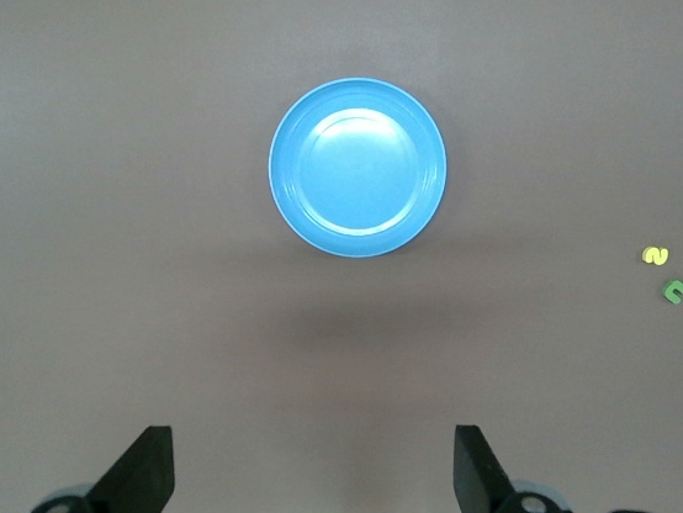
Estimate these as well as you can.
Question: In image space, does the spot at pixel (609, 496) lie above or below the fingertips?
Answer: below

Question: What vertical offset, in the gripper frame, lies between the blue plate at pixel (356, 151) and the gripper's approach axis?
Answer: up 14.7 cm

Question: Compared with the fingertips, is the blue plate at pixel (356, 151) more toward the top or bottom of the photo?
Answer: top

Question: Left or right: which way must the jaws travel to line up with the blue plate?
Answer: right

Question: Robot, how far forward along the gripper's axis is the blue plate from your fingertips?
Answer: 39.2 cm

